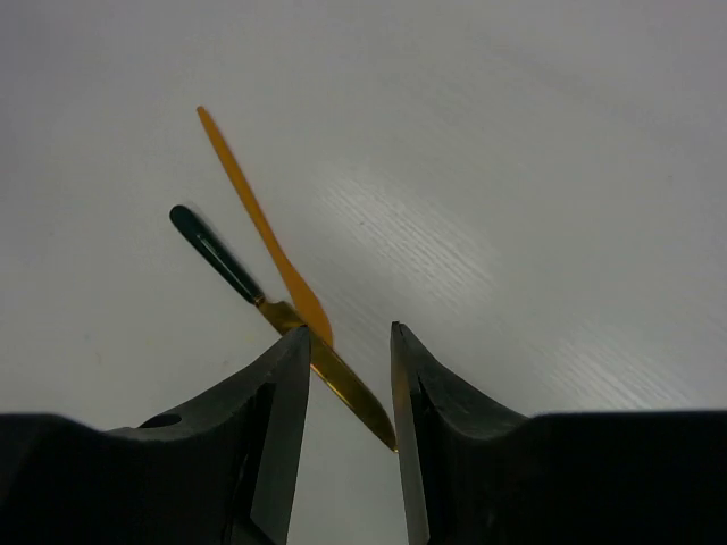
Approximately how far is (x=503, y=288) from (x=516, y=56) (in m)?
0.133

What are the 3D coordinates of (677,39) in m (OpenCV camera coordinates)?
(0.163, -0.124, 0.233)

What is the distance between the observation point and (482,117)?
0.827 ft

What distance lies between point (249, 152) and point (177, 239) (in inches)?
2.85

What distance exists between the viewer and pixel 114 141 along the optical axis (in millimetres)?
314

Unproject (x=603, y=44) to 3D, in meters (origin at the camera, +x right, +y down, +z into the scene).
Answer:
(0.129, -0.126, 0.241)

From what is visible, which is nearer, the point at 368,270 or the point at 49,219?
the point at 368,270

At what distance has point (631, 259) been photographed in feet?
0.731

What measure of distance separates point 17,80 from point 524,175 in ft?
1.262

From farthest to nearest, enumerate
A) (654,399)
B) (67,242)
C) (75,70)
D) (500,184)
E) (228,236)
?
1. (75,70)
2. (67,242)
3. (228,236)
4. (500,184)
5. (654,399)

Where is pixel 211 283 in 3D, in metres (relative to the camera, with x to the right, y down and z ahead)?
(-0.095, 0.005, 0.278)

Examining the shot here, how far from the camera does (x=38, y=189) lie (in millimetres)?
325

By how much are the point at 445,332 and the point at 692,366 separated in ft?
0.382

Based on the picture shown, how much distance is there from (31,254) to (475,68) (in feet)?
1.070

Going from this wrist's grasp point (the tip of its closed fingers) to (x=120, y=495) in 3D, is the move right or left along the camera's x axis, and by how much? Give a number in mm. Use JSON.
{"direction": "left", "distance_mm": 18}

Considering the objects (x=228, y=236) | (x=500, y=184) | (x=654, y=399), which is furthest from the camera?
(x=228, y=236)

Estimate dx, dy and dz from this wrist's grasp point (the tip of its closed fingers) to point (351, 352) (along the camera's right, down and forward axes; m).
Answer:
(-0.003, 0.024, 0.102)

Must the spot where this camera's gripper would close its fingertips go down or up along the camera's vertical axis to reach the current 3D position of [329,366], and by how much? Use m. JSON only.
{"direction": "down", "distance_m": 0.031}

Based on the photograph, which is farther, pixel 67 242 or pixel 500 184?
pixel 67 242

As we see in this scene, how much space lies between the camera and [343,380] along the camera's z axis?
0.249m

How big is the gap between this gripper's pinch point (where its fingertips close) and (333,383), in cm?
10.9

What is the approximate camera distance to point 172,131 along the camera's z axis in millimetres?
303

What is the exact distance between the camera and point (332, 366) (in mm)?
251

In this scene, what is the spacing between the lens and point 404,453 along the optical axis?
0.104 metres

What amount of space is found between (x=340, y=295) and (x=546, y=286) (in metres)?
0.111

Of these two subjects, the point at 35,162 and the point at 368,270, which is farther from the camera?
the point at 35,162

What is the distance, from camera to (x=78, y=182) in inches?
12.46
